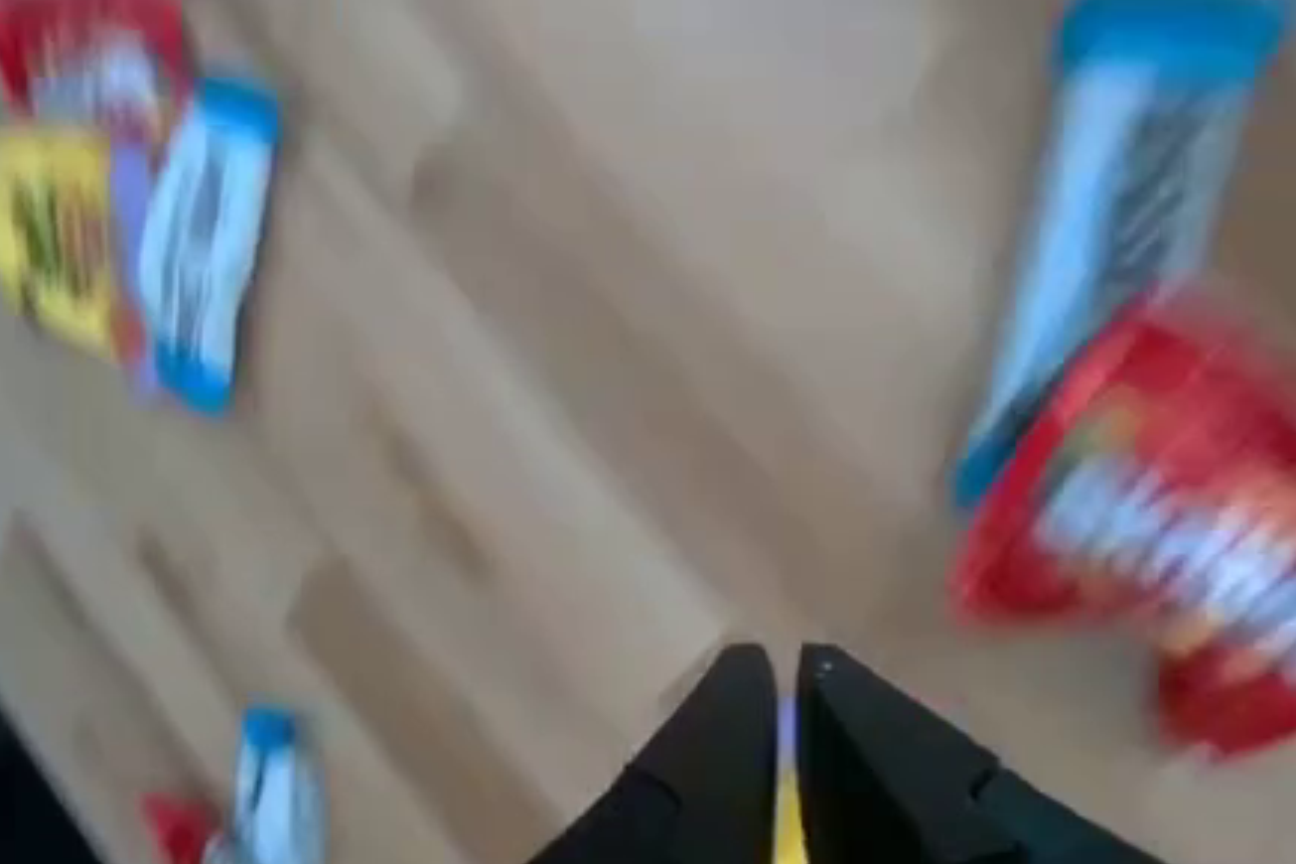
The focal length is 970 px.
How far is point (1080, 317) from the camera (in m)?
0.176
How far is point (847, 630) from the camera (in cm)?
22.4
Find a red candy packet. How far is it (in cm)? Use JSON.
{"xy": [1196, 507], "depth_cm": 16.7}
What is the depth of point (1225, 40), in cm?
15.8
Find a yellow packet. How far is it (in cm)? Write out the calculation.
Pixel: (43, 162)
Opposite edges: (41, 127), (60, 334)
Size in pixels = sqrt((60 - 41)^2 + (334 - 127)^2) = 208 px
Actual size ≈ 6.6 cm
Depth = focal length * actual size / size in pixels = 970 * 6.6 / 208 = 30.8 cm
